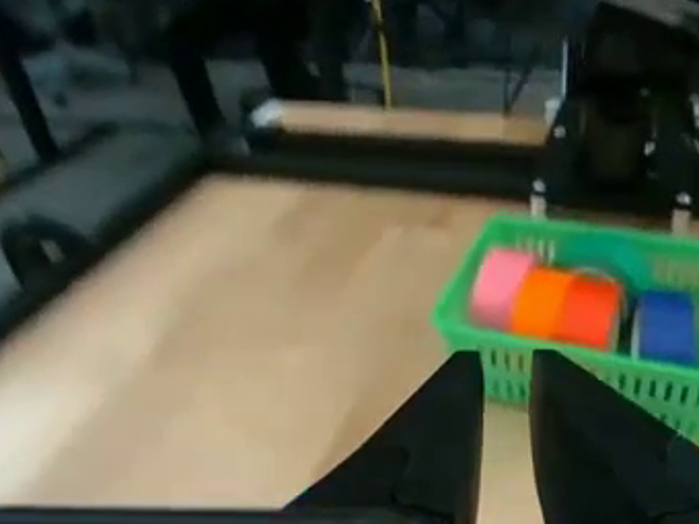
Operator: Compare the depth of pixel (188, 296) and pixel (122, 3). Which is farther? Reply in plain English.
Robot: Of the two, pixel (188, 296) and pixel (122, 3), the farther is pixel (122, 3).
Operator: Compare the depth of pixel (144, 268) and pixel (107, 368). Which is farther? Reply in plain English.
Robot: Of the two, pixel (144, 268) and pixel (107, 368), the farther is pixel (144, 268).
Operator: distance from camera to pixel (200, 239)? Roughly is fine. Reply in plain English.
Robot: The z-distance from the camera to pixel (200, 239) is 55 cm.
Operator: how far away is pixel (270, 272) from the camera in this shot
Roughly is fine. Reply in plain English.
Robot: The depth at pixel (270, 272) is 49 cm.
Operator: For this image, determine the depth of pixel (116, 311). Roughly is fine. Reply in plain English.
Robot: The estimated depth of pixel (116, 311) from the camera is 48 cm.
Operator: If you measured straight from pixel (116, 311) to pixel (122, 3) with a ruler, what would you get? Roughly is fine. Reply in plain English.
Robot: The segment joining pixel (116, 311) and pixel (122, 3) has a length of 188 cm.
